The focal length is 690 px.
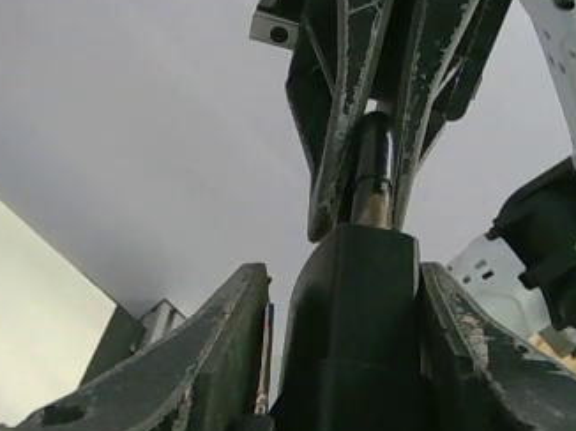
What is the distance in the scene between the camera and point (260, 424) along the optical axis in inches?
4.11

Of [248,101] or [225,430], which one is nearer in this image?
[225,430]

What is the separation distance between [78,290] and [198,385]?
0.62m

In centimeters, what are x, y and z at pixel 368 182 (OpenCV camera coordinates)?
(1.8, -0.7, 15.2)

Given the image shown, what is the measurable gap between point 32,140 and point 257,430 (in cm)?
68.5

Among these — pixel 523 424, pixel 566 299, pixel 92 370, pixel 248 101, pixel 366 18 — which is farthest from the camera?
pixel 248 101

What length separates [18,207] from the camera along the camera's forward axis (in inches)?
29.67

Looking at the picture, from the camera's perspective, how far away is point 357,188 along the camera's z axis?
0.15 meters

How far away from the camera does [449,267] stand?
1.590 ft

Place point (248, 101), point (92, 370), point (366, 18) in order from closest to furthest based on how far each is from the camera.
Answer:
point (366, 18)
point (92, 370)
point (248, 101)

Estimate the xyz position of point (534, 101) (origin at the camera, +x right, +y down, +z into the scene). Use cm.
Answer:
(26.4, -12.2, 71.3)

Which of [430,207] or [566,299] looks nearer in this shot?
[566,299]

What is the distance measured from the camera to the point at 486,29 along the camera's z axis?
20.6 cm

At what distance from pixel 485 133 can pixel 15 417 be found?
51.3cm

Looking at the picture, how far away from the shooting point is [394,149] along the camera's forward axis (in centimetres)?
16.3

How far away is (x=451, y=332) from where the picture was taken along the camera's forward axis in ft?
0.33

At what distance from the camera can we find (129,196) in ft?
2.47

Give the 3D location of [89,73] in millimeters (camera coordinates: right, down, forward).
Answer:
(-198, -143, 705)

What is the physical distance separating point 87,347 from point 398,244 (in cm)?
54.7

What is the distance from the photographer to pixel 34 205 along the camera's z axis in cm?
75.4

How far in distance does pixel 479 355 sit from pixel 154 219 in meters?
0.69

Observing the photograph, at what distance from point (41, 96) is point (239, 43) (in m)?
0.21

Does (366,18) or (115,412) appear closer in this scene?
(115,412)
